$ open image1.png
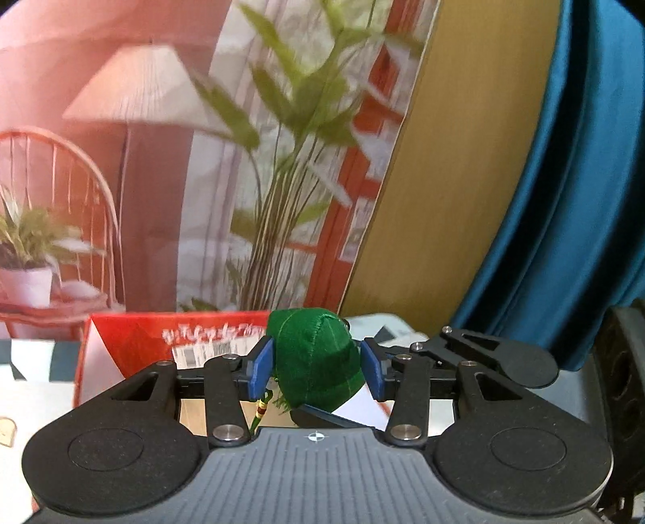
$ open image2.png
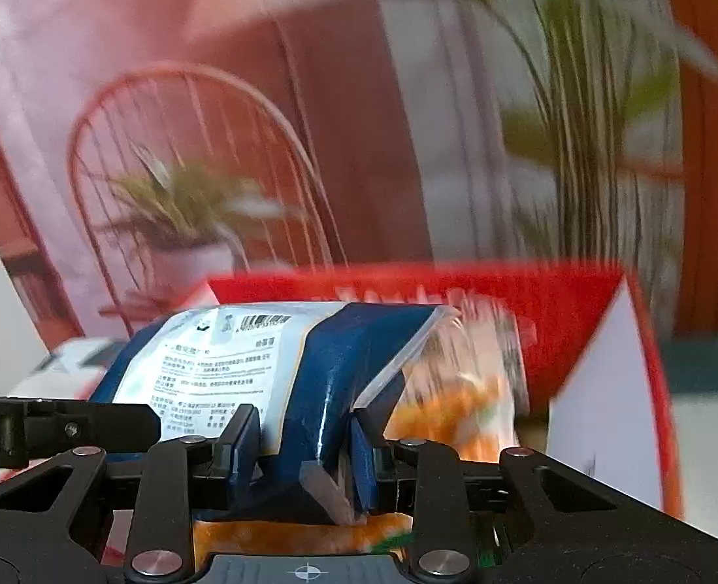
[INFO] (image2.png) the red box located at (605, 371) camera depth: 24.4 cm.
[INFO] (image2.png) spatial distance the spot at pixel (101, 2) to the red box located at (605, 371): 65.1 cm.
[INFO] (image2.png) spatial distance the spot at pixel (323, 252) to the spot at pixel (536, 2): 37.6 cm.
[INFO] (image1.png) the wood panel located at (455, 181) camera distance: 58.5 cm.
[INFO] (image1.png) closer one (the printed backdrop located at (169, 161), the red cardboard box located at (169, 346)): The red cardboard box.
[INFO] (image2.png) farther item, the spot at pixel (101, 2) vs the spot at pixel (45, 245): The spot at pixel (45, 245).
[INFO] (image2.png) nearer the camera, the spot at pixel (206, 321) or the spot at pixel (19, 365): The spot at pixel (206, 321).
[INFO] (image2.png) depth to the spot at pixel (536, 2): 36.8 cm.
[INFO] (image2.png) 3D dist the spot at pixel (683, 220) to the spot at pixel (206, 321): 46.8 cm.
